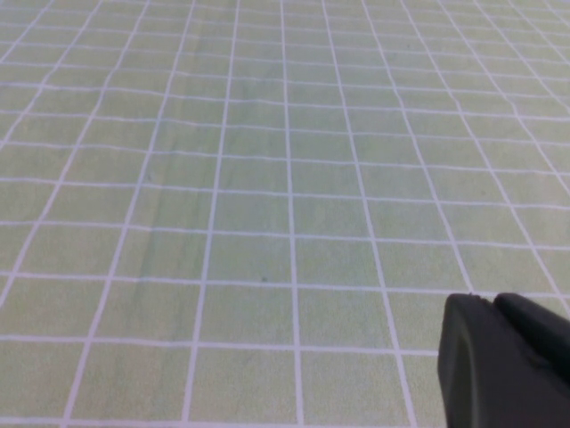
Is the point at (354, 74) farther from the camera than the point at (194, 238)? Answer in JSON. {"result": true}
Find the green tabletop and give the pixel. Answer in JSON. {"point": [268, 178]}
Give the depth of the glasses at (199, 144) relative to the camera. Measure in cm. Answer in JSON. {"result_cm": null}
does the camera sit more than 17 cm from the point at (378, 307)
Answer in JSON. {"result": true}
